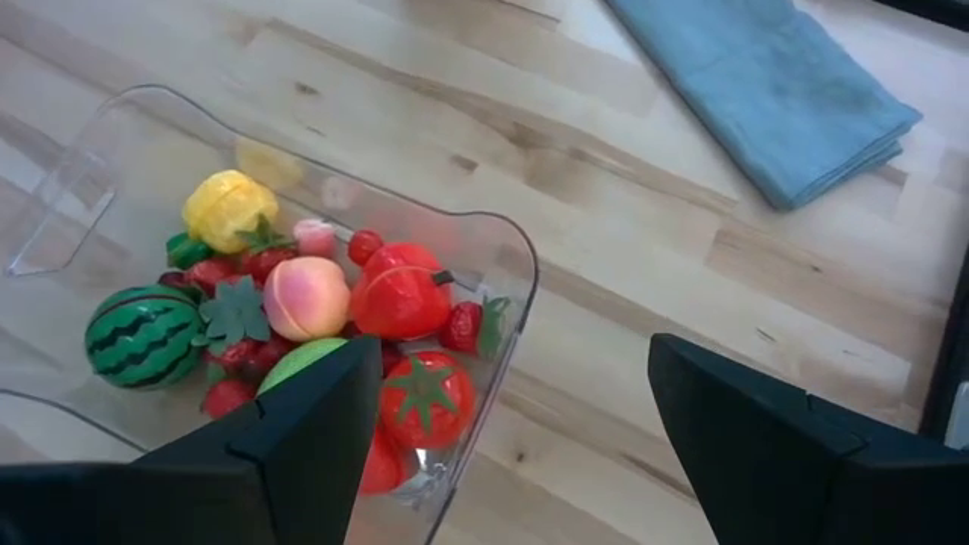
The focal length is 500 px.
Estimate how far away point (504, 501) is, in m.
0.296
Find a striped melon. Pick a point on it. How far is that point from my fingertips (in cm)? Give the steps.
Where the fingertips would meet: pixel (530, 356), depth ≈ 10.9 cm
Striped melon: pixel (143, 336), depth ≈ 27.3 cm
Ahead = object depth - fingertip depth = 27.3 - 10.9 = 16.4 cm
Right of the fingertips ≈ -19.9 cm
Down from the fingertips ≈ 1.8 cm
Total distance = √(ahead² + right² + down²) = √(16.4² + (-19.9)² + 1.8²) = 25.8 cm
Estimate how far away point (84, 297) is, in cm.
34.6
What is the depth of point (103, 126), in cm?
38.8
